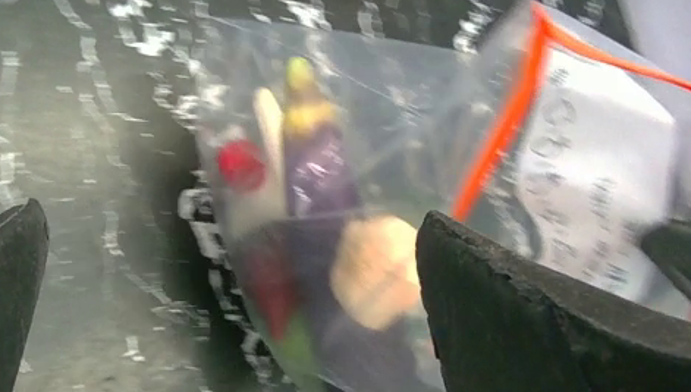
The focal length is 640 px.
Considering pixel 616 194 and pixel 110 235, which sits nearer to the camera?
pixel 616 194

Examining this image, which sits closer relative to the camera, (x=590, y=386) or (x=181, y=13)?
(x=590, y=386)

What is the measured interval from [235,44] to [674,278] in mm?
302

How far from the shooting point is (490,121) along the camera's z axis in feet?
0.755

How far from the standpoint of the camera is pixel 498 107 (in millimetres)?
228

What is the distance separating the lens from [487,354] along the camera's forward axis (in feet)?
0.375

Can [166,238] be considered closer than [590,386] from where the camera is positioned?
No

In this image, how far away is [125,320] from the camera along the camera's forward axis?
375 millimetres

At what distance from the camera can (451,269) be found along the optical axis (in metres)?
0.132

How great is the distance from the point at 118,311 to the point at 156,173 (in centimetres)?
8.8

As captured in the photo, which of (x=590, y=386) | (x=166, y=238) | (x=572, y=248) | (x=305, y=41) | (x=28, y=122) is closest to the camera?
(x=590, y=386)

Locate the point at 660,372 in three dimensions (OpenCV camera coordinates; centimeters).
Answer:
(3.1, 1.7, 7.1)

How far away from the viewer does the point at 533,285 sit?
0.340ft

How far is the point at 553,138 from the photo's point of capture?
0.753 ft

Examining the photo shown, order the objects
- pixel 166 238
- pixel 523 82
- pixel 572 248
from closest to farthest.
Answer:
1. pixel 523 82
2. pixel 572 248
3. pixel 166 238

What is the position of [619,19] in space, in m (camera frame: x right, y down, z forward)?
(0.280, -0.184, 0.697)

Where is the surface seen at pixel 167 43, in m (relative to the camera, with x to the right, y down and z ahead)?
(-0.118, -0.102, 0.405)

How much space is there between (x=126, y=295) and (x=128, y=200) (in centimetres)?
5.8

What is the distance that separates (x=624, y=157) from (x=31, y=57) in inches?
12.35

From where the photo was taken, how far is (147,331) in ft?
1.254

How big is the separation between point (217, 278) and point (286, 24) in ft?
0.624

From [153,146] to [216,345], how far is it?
13.5cm

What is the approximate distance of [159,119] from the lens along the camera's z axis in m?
0.397
